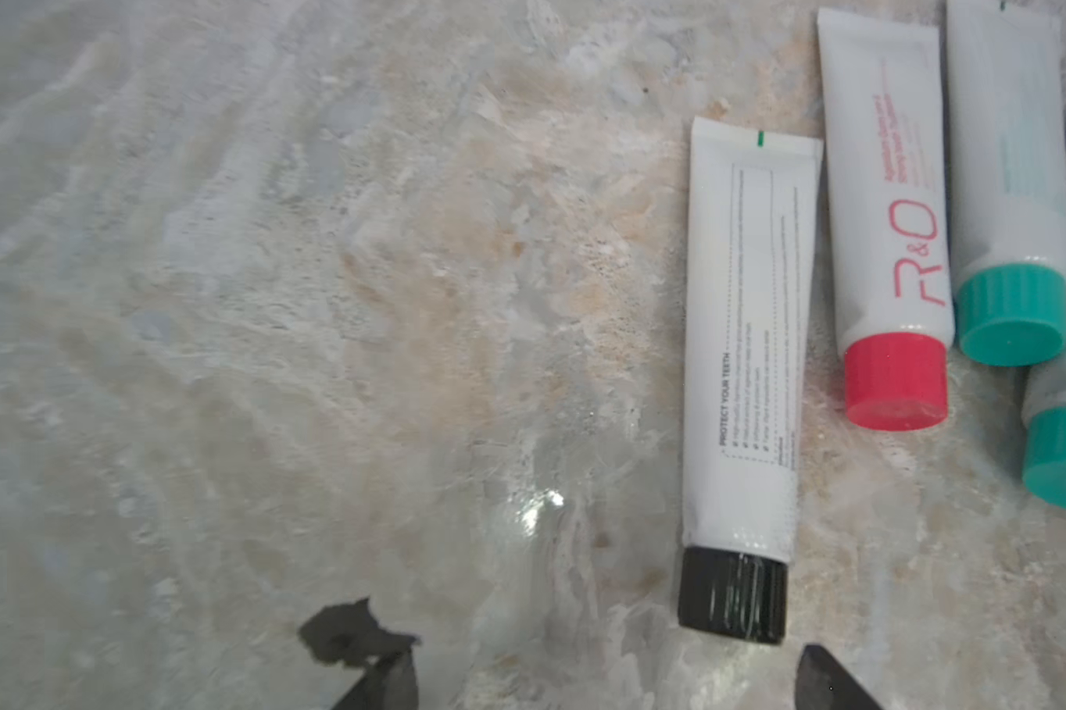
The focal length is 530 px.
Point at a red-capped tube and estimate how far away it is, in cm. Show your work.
Position in the image: (888, 201)
Edges: (830, 221), (946, 214)
Span in the image = √((946 - 830)² + (221 - 214)²) = 116 px
True span ≈ 3.6 cm
Distance = focal length × true span / span in the image = 530 × 3.6 / 116 = 16.4 cm
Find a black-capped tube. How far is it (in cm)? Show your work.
Position in the image: (750, 346)
Edges: (723, 635), (757, 131)
Span in the image = √((757 - 723)² + (635 - 131)²) = 505 px
True span ≈ 15.1 cm
Distance = focal length × true span / span in the image = 530 × 15.1 / 505 = 15.8 cm
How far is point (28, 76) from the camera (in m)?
0.172
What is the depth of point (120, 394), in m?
0.147
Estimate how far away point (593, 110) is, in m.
0.185
